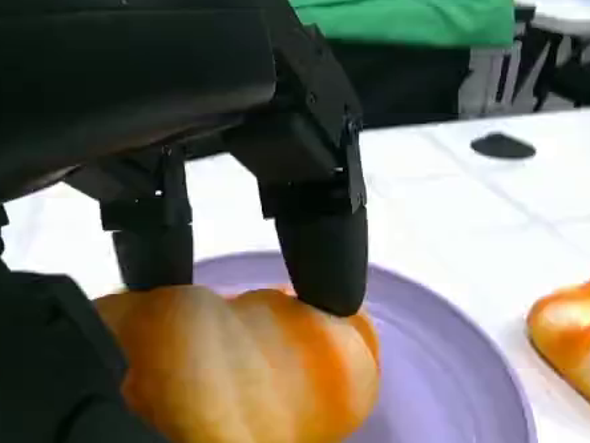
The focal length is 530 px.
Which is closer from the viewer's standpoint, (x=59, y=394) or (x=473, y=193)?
(x=59, y=394)

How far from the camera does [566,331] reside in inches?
9.18

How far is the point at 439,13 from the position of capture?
684 mm

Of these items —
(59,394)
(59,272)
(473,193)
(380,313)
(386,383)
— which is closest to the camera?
(59,394)

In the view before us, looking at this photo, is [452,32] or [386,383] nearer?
[386,383]

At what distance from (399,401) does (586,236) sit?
0.209 meters

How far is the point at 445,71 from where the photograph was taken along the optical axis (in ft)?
2.379

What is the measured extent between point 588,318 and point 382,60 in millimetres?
532

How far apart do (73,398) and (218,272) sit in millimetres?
187

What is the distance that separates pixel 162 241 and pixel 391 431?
0.126 metres

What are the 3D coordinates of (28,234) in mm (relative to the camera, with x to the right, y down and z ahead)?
(-189, 9, 366)

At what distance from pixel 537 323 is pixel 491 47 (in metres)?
0.563

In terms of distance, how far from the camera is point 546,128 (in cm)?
54.4

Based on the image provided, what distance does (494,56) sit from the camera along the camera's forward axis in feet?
2.410

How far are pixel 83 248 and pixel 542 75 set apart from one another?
5.698 feet

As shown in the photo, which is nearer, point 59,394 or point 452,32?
point 59,394

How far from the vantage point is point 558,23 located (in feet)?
2.527

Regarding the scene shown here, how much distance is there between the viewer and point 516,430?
0.190 metres

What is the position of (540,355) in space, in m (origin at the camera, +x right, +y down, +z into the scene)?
(0.120, 0.066, 0.254)

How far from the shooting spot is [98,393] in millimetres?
96

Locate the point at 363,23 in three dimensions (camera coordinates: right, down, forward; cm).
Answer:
(8.6, -25.0, 66.9)

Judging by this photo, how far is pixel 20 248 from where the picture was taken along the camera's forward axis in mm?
350

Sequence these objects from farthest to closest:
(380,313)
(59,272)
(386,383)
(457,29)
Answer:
(457,29)
(59,272)
(380,313)
(386,383)
